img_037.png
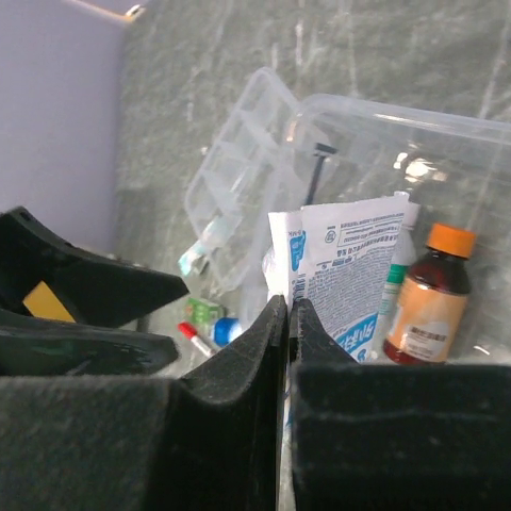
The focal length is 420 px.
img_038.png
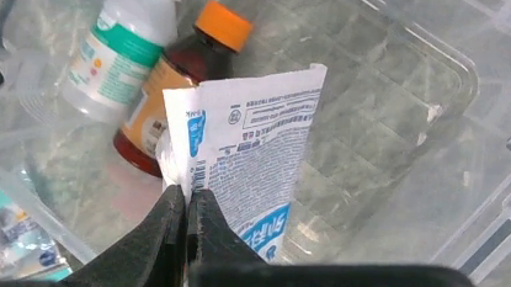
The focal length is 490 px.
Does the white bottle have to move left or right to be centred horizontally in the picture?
Right

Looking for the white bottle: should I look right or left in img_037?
Right

